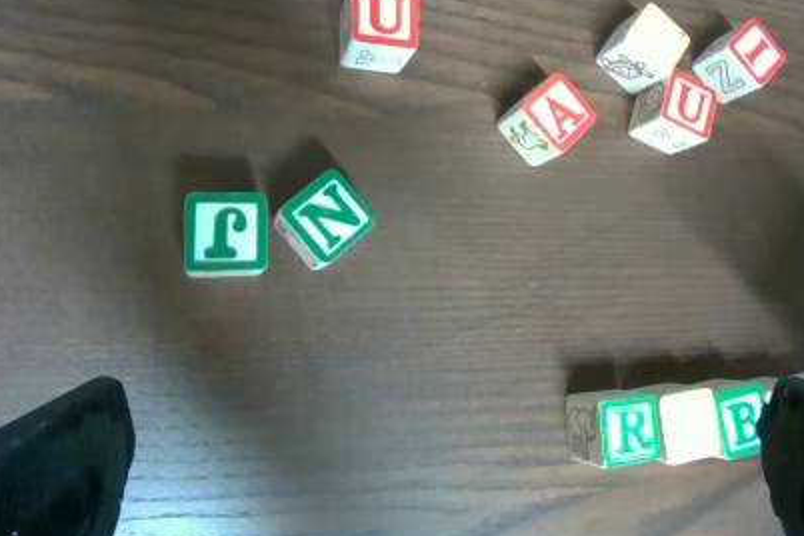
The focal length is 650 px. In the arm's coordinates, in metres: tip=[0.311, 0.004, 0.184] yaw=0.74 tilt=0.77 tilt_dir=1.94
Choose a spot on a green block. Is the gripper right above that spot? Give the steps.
Green block: pixel (225, 245)
Going straight down, the gripper lands at: (285, 372)
Gap right in the picture ≈ -0.030 m
Gap up in the picture ≈ 0.047 m
Picture right, in the arm's axes = (cos(yaw), sin(yaw)) = (cos(0.74), sin(0.74)) = (0.738, 0.674)
Picture up, in the arm's axes = (-sin(yaw), cos(yaw)) = (-0.674, 0.738)
Move = gap right · picture right + gap up · picture up = -0.030 · (0.738, 0.674) + 0.047 · (-0.674, 0.738) = (-0.054, 0.014) m
Target = tip + move = (0.311, 0.004) + (-0.054, 0.014) = (0.257, 0.018) m
Distance to move = √((-0.054)² + 0.014²) = 0.056 m
Lined up (within 0.02 m)? 0.056 ≥ 0.02, so no
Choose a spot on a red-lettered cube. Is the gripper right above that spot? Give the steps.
Red-lettered cube: pixel (381, 25)
Going straight down, the gripper lands at: (285, 372)
Gap right in the picture ≈ 0.027 m
Gap up in the picture ≈ 0.148 m
Picture right, in the arm's axes = (cos(yaw), sin(yaw)) = (cos(0.74), sin(0.74)) = (0.738, 0.674)
Picture up, in the arm's axes = (-sin(yaw), cos(yaw)) = (-0.674, 0.738)
Move = gap right · picture right + gap up · picture up = 0.027 · (0.738, 0.674) + 0.148 · (-0.674, 0.738) = (-0.080, 0.127) m
Target = tip + move = (0.311, 0.004) + (-0.080, 0.127) = (0.231, 0.131) m
Distance to move = √((-0.080)² + 0.127²) = 0.150 m
Lined up (within 0.02 m)? 0.150 ≥ 0.02, so no
